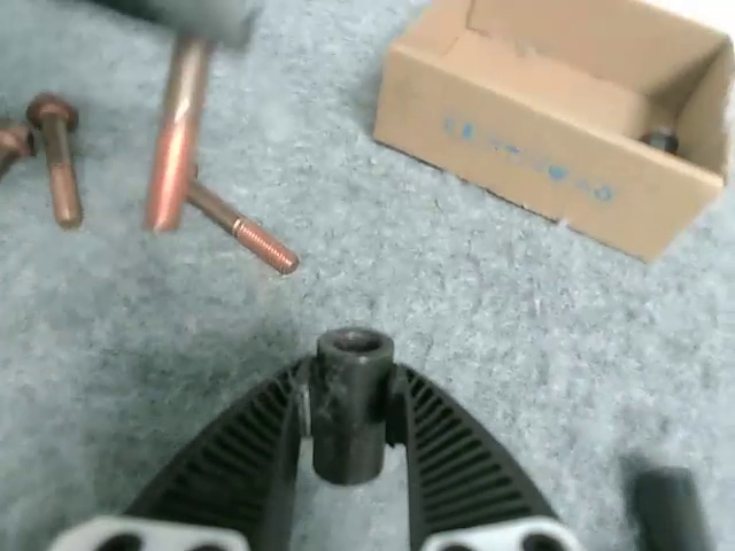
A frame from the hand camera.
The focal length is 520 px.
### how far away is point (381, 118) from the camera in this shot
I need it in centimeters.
About 25.7 cm.

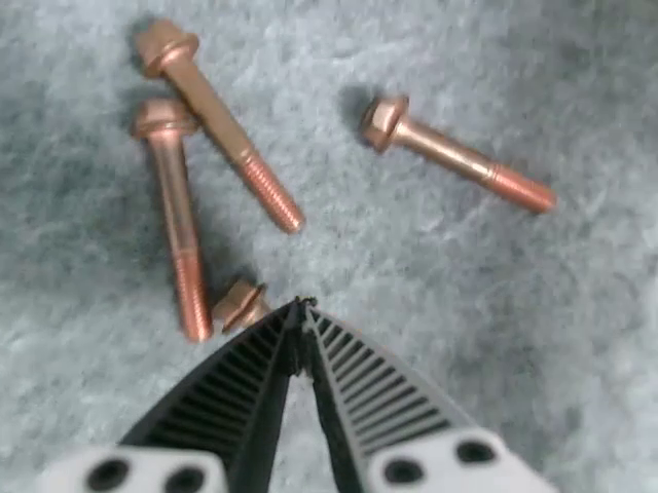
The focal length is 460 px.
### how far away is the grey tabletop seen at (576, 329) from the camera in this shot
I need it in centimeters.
About 17.2 cm.

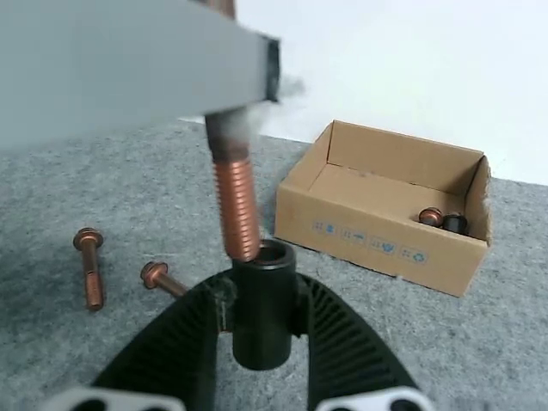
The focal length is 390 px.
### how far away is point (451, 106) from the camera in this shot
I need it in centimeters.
About 40.6 cm.

